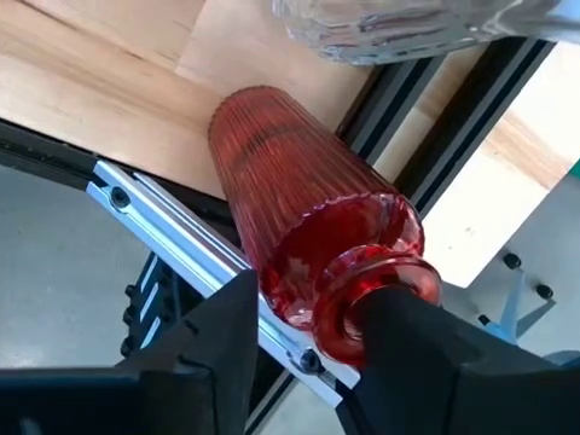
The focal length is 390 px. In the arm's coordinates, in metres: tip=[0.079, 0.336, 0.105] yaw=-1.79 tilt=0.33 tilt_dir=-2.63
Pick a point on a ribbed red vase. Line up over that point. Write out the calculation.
Ribbed red vase: at (330, 228)
Where the gripper would land: (314, 284)
Error right in the picture ≈ 0.003 m
Error up in the picture ≈ 0.017 m
Picture right, in the arm's axes = (cos(yaw), sin(yaw)) = (cos(-1.79), sin(-1.79)) = (-0.217, -0.976)
Picture up, in the arm's axes = (-sin(yaw), cos(yaw)) = (0.976, -0.217)
Move = error right * picture right + error up * picture up = 0.003 * (-0.217, -0.976) + 0.017 * (0.976, -0.217) = (0.016, -0.007) m
Goal = tip + move = (0.079, 0.336) + (0.016, -0.007) = (0.095, 0.329) m
Length of the move = sqrt(0.016^2 + (-0.007)^2) = 0.017 m
Lined up already (within 0.02 m)? 0.017 < 0.02, so yes
